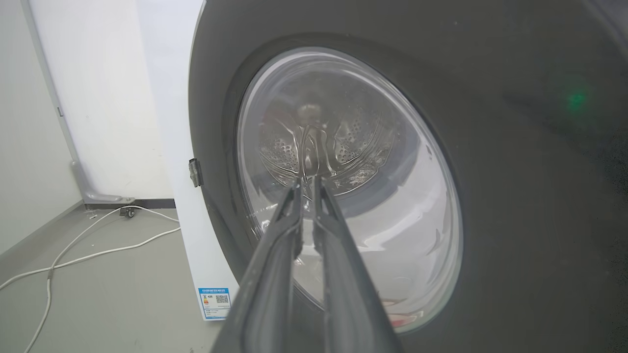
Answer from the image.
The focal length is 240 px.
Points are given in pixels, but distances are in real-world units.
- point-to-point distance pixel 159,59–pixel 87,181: 105.9 centimetres
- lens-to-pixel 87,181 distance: 105.4 centimetres
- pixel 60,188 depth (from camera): 94.1 centimetres
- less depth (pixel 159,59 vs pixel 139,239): pixel 159,59
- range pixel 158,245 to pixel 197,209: 59.9 centimetres
